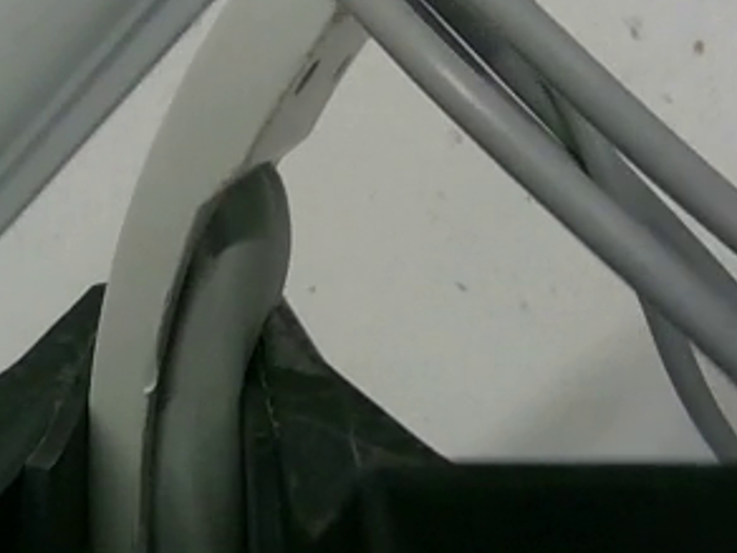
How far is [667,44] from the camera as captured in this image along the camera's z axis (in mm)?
425

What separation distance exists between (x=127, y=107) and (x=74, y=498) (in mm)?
498

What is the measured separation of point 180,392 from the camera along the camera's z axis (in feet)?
0.347

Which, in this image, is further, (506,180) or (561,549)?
(506,180)

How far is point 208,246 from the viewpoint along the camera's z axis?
0.107 m

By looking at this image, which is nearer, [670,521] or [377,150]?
[670,521]

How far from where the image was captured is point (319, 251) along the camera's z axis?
1.567ft

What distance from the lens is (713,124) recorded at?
0.413 meters

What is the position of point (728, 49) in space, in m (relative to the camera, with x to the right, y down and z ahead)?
(0.143, -0.092, 0.415)

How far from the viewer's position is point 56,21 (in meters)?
0.563

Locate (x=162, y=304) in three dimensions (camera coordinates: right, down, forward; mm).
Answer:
(-22, 3, 103)

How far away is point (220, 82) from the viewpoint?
101 millimetres

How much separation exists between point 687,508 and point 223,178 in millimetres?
73

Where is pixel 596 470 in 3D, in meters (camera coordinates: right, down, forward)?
(0.008, 0.007, 0.036)

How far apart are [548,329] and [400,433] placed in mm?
345

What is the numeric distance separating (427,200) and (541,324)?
3.00 inches

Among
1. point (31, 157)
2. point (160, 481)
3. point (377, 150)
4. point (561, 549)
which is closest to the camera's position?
point (561, 549)

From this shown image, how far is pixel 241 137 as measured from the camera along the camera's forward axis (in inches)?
3.94

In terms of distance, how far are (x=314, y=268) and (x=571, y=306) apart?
12.2cm

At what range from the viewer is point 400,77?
18.66 inches

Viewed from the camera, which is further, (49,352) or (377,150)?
(377,150)

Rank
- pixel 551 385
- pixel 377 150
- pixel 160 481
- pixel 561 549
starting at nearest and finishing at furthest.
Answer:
pixel 561 549 < pixel 160 481 < pixel 551 385 < pixel 377 150

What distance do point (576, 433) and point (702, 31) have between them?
171 mm
